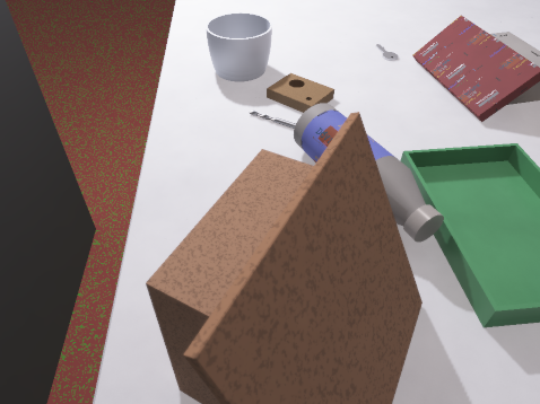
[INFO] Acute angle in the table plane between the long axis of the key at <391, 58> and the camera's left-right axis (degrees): 74°
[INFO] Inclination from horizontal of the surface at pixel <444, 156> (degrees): 88°
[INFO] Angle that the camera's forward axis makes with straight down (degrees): 45°
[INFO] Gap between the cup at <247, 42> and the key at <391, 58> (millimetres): 171 mm
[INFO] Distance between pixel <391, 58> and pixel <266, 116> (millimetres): 239 mm
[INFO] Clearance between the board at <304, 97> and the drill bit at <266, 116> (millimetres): 30 mm
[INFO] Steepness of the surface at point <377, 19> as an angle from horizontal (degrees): 0°
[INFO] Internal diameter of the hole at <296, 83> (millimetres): 21 mm
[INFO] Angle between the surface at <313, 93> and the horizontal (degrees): 2°
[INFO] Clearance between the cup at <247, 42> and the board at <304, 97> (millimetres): 36 mm
